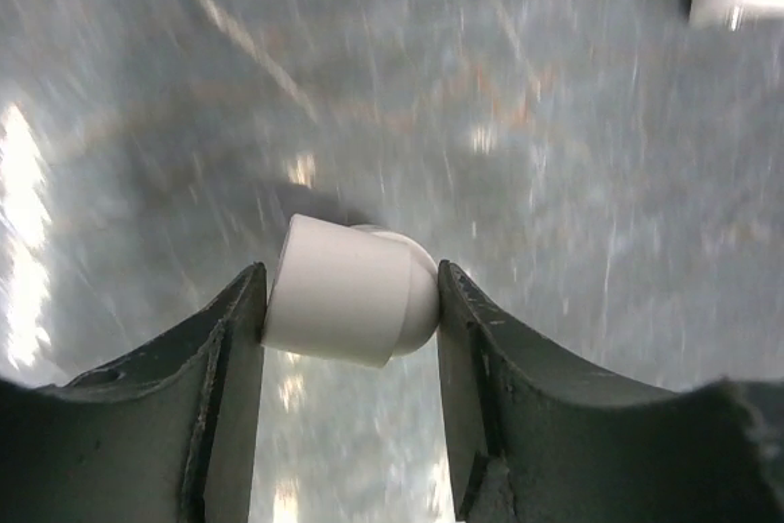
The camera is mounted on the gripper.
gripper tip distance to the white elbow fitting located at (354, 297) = 3.2 centimeters.
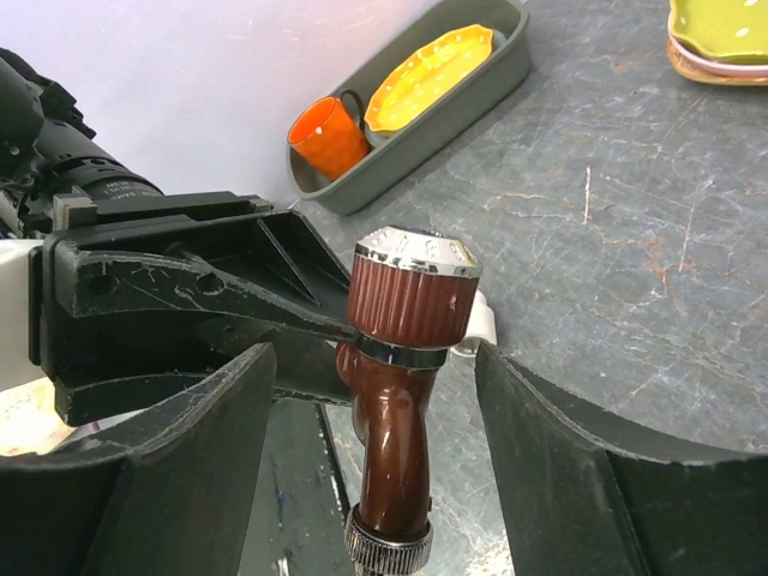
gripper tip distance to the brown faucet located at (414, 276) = 3.7 centimeters.
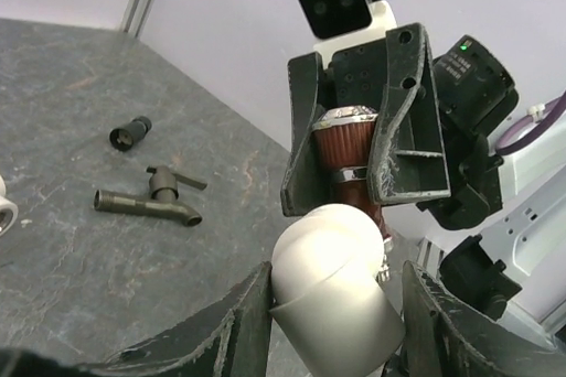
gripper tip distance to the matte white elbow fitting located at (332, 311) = 2.3 centimeters.
